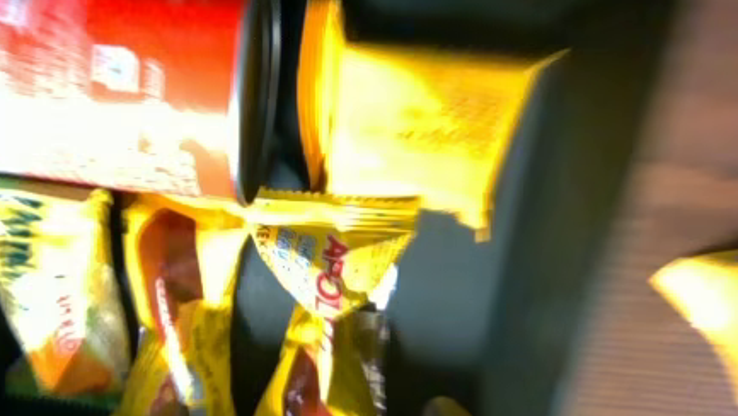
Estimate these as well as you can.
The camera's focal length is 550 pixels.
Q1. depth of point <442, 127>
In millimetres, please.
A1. 171mm

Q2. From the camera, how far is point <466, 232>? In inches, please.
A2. 8.3in

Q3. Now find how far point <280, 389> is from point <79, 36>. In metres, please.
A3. 0.137m

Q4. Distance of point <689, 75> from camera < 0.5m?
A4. yes

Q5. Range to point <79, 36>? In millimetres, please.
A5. 125mm

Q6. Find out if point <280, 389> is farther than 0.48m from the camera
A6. no

